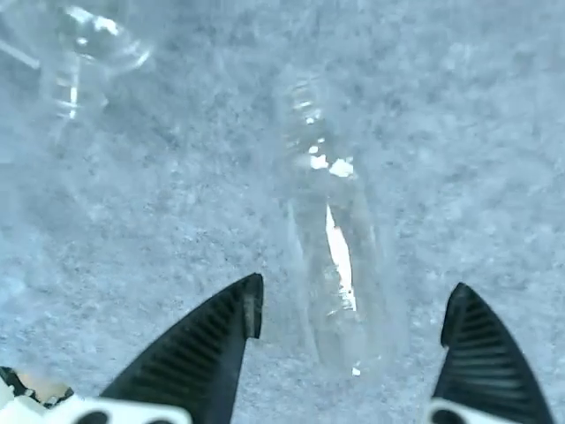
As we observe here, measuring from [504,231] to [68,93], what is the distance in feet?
0.581

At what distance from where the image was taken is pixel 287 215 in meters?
0.166

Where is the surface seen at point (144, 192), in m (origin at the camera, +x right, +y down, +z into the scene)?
(-0.062, -0.008, 0.167)

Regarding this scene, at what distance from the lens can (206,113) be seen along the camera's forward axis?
149mm

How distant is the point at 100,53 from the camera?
0.466ft

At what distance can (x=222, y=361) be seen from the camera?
0.093m

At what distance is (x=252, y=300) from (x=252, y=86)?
0.076 metres

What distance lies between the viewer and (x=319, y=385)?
0.212m

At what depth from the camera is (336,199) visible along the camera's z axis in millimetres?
160

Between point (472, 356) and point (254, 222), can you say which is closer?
point (472, 356)

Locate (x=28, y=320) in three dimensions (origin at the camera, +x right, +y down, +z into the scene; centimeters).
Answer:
(-13.8, 5.6, 20.8)

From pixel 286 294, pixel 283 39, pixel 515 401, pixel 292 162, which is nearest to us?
pixel 515 401

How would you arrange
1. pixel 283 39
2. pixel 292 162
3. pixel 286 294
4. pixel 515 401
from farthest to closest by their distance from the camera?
pixel 286 294
pixel 292 162
pixel 283 39
pixel 515 401

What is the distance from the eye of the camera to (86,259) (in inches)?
7.34

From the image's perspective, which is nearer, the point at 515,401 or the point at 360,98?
the point at 515,401

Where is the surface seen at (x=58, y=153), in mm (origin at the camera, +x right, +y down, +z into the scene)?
(-95, -24, 162)

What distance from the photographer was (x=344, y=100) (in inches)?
5.57

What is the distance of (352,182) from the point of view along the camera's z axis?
0.156 metres

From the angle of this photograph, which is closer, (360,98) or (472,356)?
(472,356)

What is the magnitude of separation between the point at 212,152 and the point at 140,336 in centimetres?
11.2

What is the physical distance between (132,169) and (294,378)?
13.4 centimetres

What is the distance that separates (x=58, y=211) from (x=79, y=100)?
0.053 meters

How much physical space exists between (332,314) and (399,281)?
0.036 m
